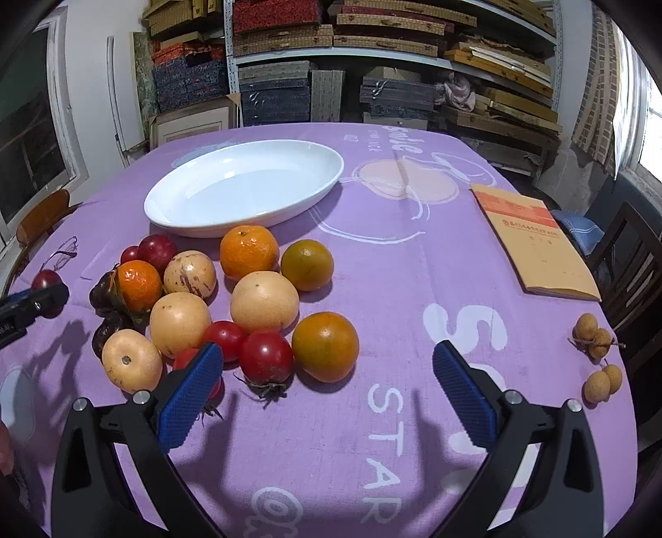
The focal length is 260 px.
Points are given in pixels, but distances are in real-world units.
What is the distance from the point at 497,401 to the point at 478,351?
10.6cm

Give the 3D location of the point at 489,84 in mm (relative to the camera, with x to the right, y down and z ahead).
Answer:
(924, -1073, 916)

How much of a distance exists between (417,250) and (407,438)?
0.539 ft

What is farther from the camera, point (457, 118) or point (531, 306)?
point (457, 118)

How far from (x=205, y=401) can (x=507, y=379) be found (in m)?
0.184

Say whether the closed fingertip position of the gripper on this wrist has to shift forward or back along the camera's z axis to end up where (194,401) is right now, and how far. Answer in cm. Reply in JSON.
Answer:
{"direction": "back", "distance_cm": 5.1}

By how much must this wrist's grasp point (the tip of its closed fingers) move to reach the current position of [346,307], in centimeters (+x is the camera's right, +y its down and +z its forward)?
(1.3, -1.1, 5.4)

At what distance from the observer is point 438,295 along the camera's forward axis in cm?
19.0

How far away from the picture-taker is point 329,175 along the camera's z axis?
0.946 ft

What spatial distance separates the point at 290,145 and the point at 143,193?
0.927 ft

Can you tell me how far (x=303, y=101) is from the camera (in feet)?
3.769

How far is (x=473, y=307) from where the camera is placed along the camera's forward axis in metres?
0.180

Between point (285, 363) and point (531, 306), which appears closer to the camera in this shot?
point (285, 363)

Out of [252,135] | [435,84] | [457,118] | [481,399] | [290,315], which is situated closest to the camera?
[481,399]

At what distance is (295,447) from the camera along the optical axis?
0.115m

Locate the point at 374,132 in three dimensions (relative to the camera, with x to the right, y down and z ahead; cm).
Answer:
(11.5, -34.6, 55.2)

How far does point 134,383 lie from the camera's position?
0.112 metres

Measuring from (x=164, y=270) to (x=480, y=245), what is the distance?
1.026ft

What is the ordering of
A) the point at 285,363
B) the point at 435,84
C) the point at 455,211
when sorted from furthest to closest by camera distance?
the point at 435,84 → the point at 455,211 → the point at 285,363

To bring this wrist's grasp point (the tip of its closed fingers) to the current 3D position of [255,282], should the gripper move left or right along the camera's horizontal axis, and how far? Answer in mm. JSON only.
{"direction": "left", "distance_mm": 47}

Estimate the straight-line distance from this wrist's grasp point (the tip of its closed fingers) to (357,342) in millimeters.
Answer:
16

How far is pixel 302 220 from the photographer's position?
0.863 feet

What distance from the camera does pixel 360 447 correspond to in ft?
0.375

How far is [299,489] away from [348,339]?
90mm

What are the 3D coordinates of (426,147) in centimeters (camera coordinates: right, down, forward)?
(22.0, -27.8, 48.3)

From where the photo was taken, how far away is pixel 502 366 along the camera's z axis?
0.141m
